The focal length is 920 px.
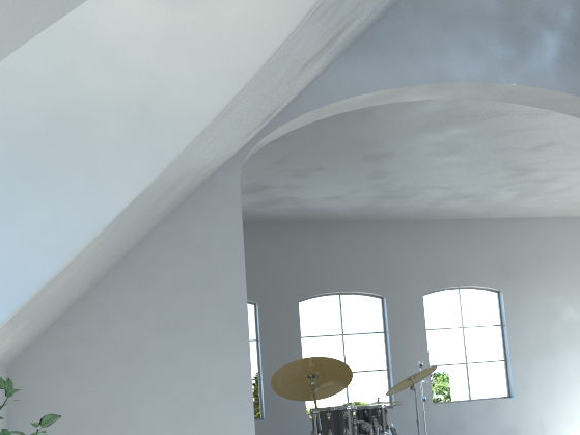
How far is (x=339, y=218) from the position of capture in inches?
382

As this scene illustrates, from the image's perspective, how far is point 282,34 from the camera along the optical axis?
2721mm

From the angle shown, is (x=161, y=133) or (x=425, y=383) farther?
(x=425, y=383)

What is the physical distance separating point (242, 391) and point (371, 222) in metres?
5.97

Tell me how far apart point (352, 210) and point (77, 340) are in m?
5.56

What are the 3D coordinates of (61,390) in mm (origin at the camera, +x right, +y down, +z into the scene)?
(-954, 729, 3951)

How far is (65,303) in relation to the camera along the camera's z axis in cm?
373

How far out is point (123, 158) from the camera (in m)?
2.87

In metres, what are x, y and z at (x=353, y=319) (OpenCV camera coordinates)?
(0.68, 1.08, 9.78)

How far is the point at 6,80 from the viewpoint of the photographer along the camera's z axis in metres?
2.68

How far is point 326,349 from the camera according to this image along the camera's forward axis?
31.6ft

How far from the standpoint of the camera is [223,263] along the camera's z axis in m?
4.21

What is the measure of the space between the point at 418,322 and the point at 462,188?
184 cm

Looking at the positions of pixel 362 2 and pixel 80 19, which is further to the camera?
pixel 362 2

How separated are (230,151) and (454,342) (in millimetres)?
6509

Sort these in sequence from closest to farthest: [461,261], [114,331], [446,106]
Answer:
[114,331] < [446,106] < [461,261]

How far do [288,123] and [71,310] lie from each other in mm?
1332

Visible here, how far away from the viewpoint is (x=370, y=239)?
990 cm

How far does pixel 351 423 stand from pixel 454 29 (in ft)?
11.5

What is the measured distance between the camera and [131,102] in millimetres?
2793

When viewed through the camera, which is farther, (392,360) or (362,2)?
(392,360)

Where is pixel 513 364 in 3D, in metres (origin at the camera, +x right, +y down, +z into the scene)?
(2.46, 1.63, 9.96)

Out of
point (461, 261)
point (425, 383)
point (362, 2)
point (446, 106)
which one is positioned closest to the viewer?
point (362, 2)
